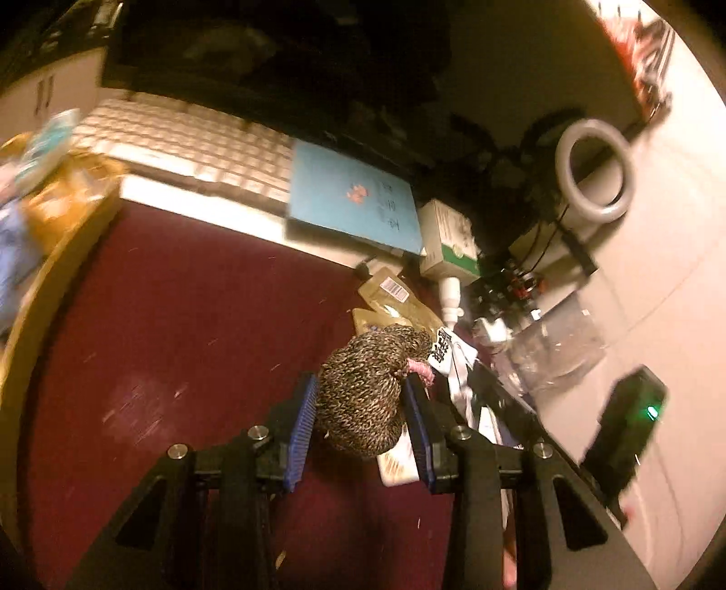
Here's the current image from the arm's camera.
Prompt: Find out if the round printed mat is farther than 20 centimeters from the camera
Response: not in the image

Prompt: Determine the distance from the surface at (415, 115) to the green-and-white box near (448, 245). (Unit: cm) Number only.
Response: 17.2

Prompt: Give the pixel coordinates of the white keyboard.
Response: (195, 150)

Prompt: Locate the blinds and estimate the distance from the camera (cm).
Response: no blinds in view

